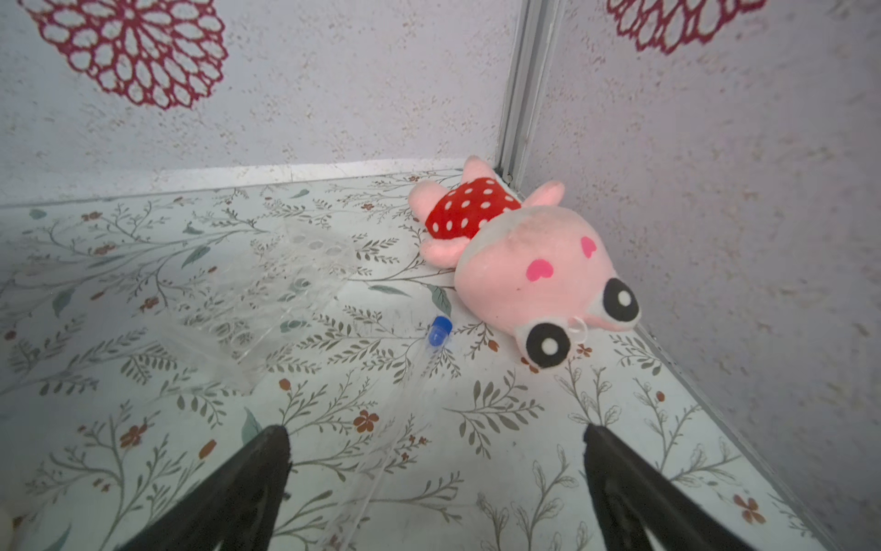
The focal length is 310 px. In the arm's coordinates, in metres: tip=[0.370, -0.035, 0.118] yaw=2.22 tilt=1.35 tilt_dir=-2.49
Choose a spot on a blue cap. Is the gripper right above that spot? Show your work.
Blue cap: at (439, 329)
Going straight down, the gripper lands at: (432, 534)
Error right in the image ~ 0.005 m
Error up in the image ~ 0.114 m
Image right, in the arm's axes = (cos(yaw), sin(yaw)) = (cos(2.22), sin(2.22)) = (-0.605, 0.797)
Image up, in the arm's axes = (-sin(yaw), cos(yaw)) = (-0.797, -0.605)
Move = error right * image right + error up * image up = 0.005 * (-0.605, 0.797) + 0.114 * (-0.797, -0.605) = (-0.094, -0.065) m
Target = tip + move = (0.370, -0.035) + (-0.094, -0.065) = (0.276, -0.100) m
Distance to move = sqrt((-0.094)**2 + (-0.065)**2) = 0.114 m
Lined up (within 0.02 m)? 0.114 >= 0.02, so no
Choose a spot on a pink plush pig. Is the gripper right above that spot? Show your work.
Pink plush pig: at (524, 267)
Going straight down, the gripper lands at: (432, 534)
Error right in the image ~ 0.059 m
Error up in the image ~ 0.114 m
Image right, in the arm's axes = (cos(yaw), sin(yaw)) = (cos(2.22), sin(2.22)) = (-0.605, 0.797)
Image up, in the arm's axes = (-sin(yaw), cos(yaw)) = (-0.797, -0.605)
Move = error right * image right + error up * image up = 0.059 * (-0.605, 0.797) + 0.114 * (-0.797, -0.605) = (-0.127, -0.022) m
Target = tip + move = (0.370, -0.035) + (-0.127, -0.022) = (0.243, -0.057) m
Distance to move = sqrt((-0.127)**2 + (-0.022)**2) = 0.129 m
Lined up (within 0.02 m)? 0.129 >= 0.02, so no
